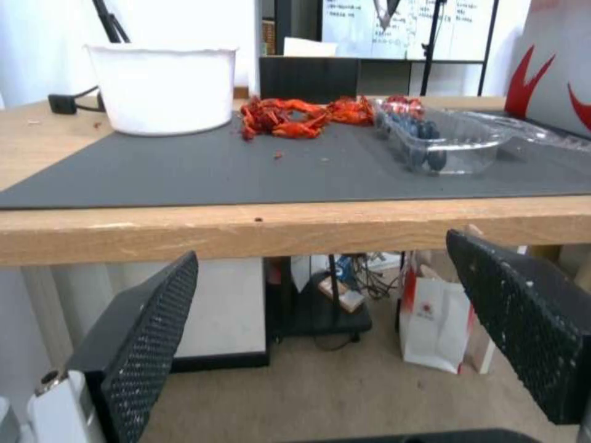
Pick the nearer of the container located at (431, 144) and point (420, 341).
the container located at (431, 144)
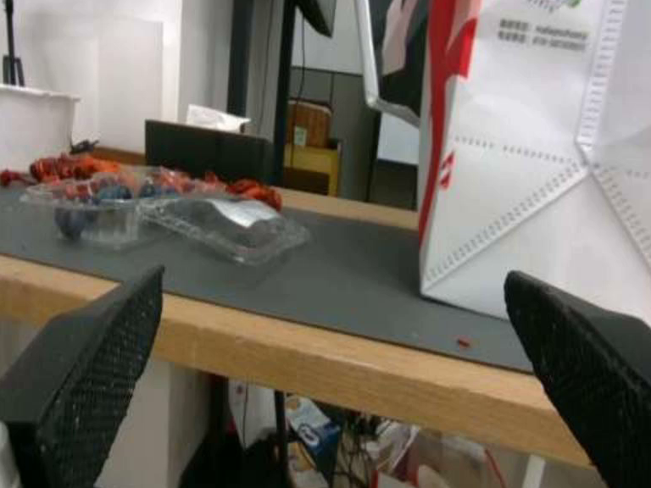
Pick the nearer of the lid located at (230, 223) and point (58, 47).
the lid located at (230, 223)
